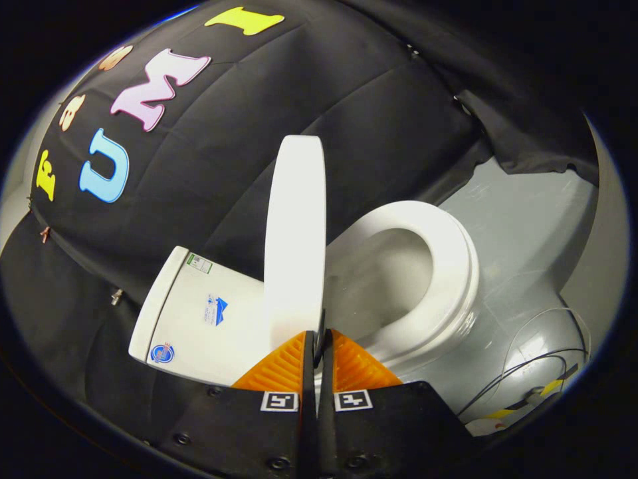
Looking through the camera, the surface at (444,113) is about 626 millimeters away.
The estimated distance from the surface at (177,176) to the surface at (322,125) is 523 millimeters.
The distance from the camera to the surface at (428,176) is 811 millimeters.
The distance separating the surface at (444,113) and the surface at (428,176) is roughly 355 millimeters.
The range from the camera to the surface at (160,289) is 400 millimeters.
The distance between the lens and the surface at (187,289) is 463 millimeters.
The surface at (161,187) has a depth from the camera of 578 millimeters.
